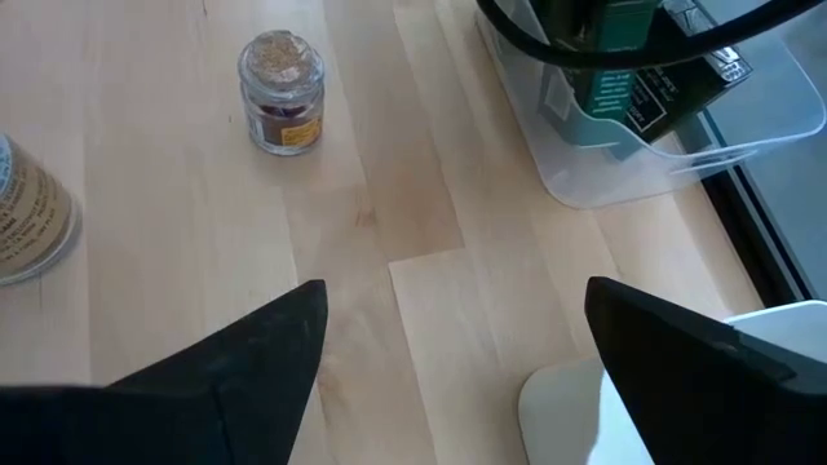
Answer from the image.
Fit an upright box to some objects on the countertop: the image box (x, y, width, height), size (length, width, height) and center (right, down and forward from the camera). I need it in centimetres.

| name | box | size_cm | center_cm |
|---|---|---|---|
| small glass jar | [238, 31, 86, 125] | [3.7, 3.4, 6.0] | [-6.7, -6.6, 21.6] |

